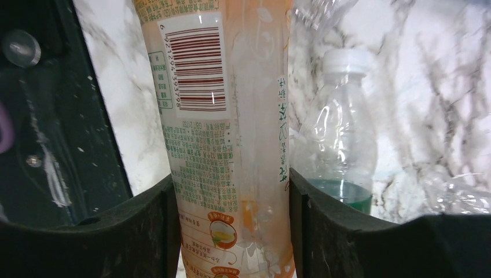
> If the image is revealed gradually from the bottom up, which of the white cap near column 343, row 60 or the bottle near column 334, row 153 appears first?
The bottle.
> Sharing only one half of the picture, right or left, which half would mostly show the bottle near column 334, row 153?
Right.
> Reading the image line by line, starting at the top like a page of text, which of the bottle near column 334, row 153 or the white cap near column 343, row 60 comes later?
The bottle.
